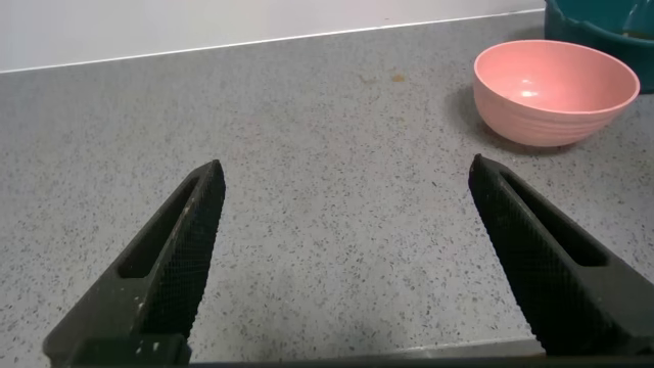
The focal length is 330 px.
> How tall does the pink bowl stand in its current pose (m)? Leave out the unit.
0.068
